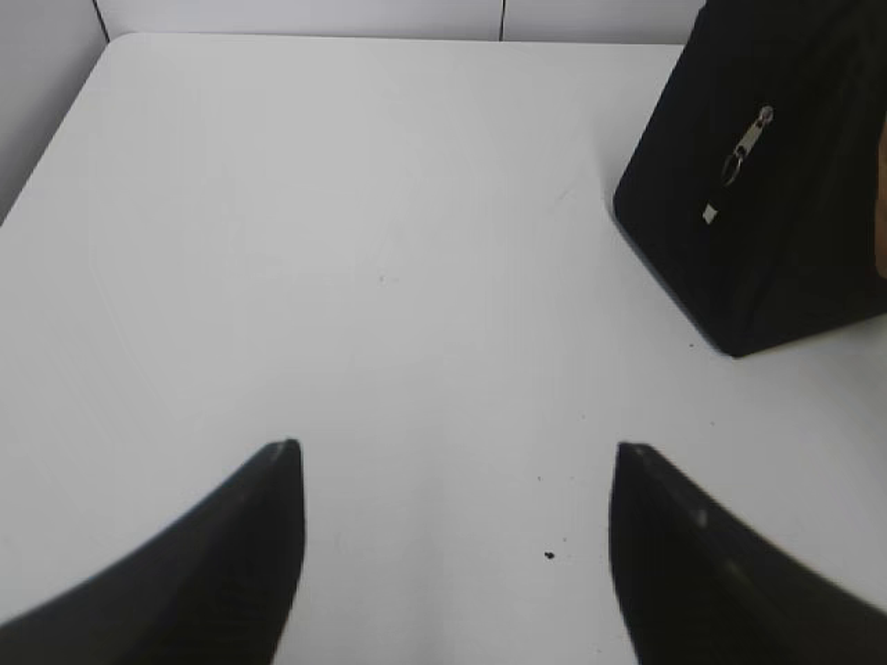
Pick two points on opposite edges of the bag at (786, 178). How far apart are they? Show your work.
True size ≈ 16.3 cm
Edges: (622, 178), (877, 178)
Apparent size = 877 − 622 = 255 px
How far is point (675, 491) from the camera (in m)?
0.098
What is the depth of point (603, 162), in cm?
54.9
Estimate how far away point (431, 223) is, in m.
0.494
